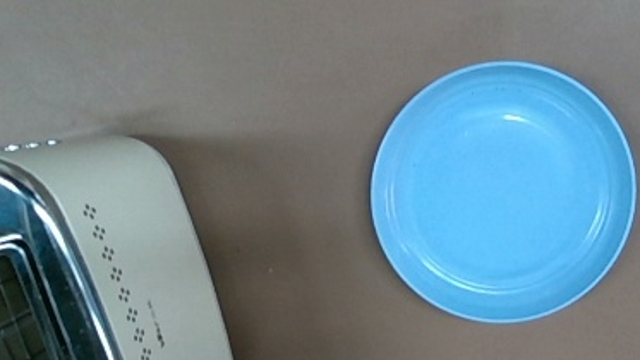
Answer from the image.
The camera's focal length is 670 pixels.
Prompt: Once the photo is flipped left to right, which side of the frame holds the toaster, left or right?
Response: Right.

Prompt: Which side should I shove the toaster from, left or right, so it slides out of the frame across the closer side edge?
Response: Right.

